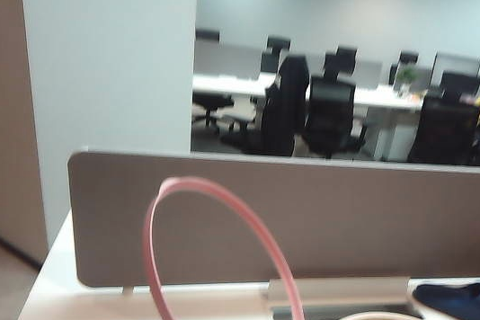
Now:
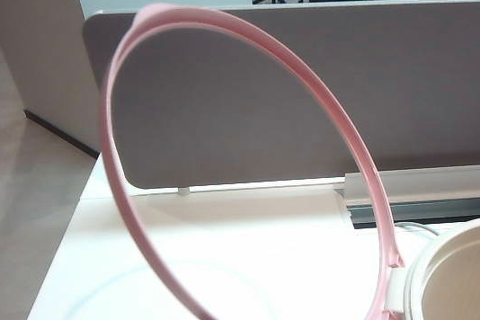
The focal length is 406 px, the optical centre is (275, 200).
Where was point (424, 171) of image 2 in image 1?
[331, 280]
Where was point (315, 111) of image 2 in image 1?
[248, 229]
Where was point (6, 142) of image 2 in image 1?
out of view
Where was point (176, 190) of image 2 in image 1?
[121, 290]
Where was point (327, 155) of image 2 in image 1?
[255, 264]
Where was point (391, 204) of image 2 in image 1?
[305, 304]
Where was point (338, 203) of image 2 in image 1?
[263, 305]
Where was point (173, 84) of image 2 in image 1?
[136, 202]
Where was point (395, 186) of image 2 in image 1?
[309, 292]
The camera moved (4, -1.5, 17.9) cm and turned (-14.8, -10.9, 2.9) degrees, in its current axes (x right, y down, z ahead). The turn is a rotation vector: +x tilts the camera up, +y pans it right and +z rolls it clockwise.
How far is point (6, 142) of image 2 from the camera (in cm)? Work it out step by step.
Same point in image 1: out of view, so can't triangulate
Depth by eye ~ 251.7 cm
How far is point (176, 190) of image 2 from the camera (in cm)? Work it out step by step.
Same point in image 1: (121, 290)
Lens distortion: small
With the camera's turn undone = (121, 290) rotated by (14.8, 10.9, -2.9) degrees = (209, 187)
Disparity in x = 209 - 176 = 33 px
Pixels from centre = 209 - 275 = -66 px
Depth = (focal length * move right - pixels from centre * move ahead) / disparity = (406 * 4 - (-66) * 17.9) / 33 = (1624 - (-1181.4)) / 33 = 2805.4 / 33 = 85.0 cm
